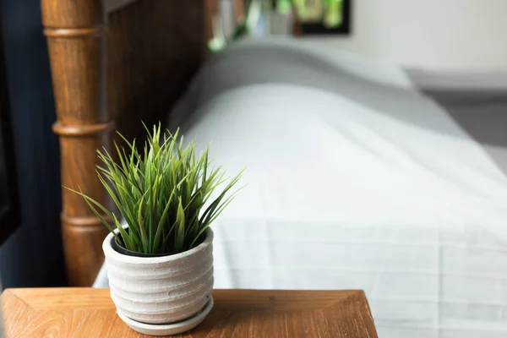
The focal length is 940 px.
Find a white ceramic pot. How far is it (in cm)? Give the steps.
Pixel: (160, 283)
Edge pixels: (109, 285), (212, 281)
Size in pixels = sqrt((212 - 109)**2 + (285 - 281)**2) = 103 px
True size ~ 10.6 cm
Distance from the camera = focal length * true size / size in pixels = 940 * 10.6 / 103 = 96.7 cm
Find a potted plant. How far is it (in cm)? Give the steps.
Pixel: (160, 231)
Edge pixels: (159, 125), (160, 333)
Size in pixels = sqrt((160 - 159)**2 + (333 - 125)**2) = 208 px
True size ~ 21.7 cm
Distance from the camera = focal length * true size / size in pixels = 940 * 21.7 / 208 = 98.1 cm
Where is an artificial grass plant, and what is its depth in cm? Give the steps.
Pixel: (160, 193)
Edge pixels: (73, 190), (233, 195)
Size in pixels = sqrt((233 - 73)**2 + (195 - 190)**2) = 160 px
True size ~ 16.9 cm
Distance from the camera = focal length * true size / size in pixels = 940 * 16.9 / 160 = 99.3 cm
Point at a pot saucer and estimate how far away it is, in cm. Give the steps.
Pixel: (168, 326)
Edge pixels: (131, 328), (205, 317)
Size in pixels = sqrt((205 - 131)**2 + (328 - 317)**2) = 75 px
True size ~ 7.9 cm
Distance from the camera = focal length * true size / size in pixels = 940 * 7.9 / 75 = 99.0 cm
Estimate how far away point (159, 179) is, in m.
0.970
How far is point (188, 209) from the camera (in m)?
0.992
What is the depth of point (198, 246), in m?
0.979
